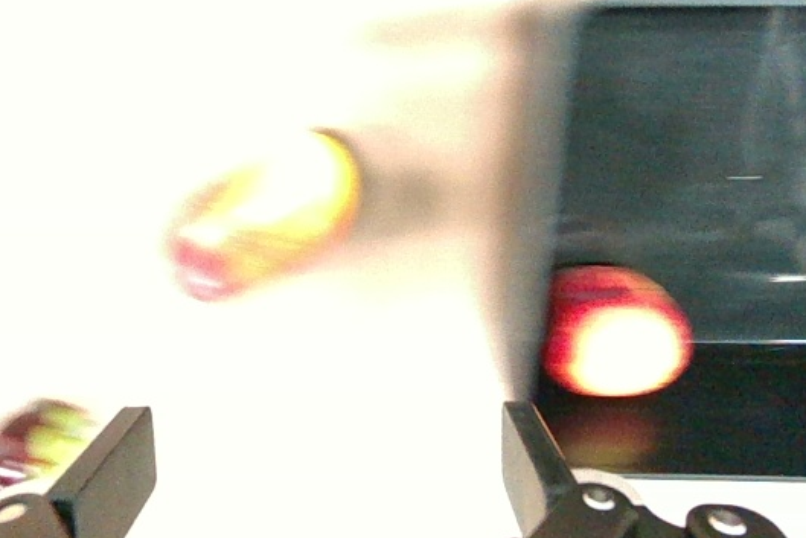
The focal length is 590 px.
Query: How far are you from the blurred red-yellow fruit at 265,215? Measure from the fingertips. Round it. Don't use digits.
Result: fifteen centimetres
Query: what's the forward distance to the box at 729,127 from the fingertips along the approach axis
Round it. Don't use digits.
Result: seventeen centimetres
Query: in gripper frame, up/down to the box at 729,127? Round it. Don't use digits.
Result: up: eight centimetres
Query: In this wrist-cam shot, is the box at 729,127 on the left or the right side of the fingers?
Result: right
